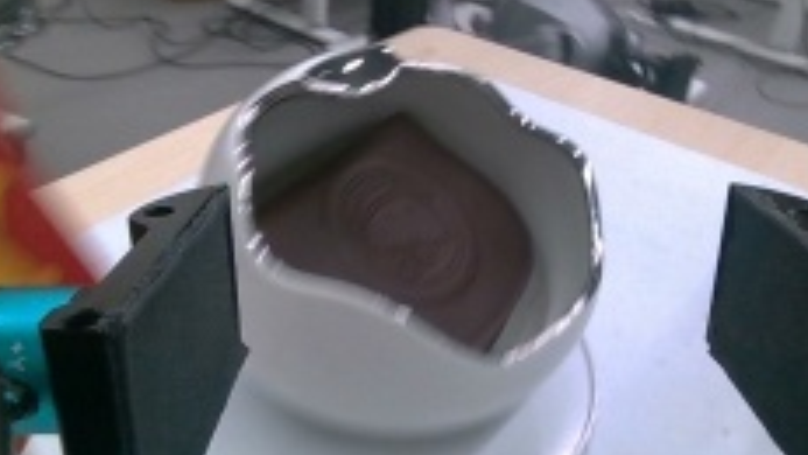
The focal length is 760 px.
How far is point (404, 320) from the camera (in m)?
0.194
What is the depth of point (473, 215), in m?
0.281
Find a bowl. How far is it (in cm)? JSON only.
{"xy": [410, 285], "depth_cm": 25.6}
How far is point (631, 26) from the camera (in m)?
2.642
